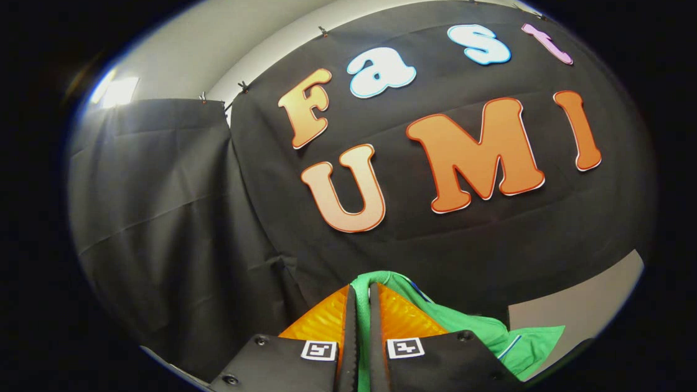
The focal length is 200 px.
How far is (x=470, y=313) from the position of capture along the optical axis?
0.557 meters

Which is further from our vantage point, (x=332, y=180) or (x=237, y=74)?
(x=237, y=74)

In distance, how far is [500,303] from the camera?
0.488 m

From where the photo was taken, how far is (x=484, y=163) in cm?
47.5

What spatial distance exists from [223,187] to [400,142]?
759 mm

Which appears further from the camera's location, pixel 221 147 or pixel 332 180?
pixel 221 147

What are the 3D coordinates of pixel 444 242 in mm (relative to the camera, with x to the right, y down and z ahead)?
(310, 173, 581)

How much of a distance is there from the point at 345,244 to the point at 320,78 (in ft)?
2.587

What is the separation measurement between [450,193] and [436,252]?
23.2 centimetres

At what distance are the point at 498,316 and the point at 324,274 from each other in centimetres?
82.6

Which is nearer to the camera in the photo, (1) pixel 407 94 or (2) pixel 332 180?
(1) pixel 407 94

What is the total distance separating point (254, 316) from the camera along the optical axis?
639mm

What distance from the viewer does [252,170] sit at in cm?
86.2

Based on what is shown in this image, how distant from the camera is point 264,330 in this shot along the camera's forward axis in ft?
2.065

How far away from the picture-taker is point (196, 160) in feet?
2.250

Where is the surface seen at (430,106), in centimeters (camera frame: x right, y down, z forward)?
(24.7, -31.7, 51.9)

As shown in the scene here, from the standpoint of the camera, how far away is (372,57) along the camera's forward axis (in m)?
0.567
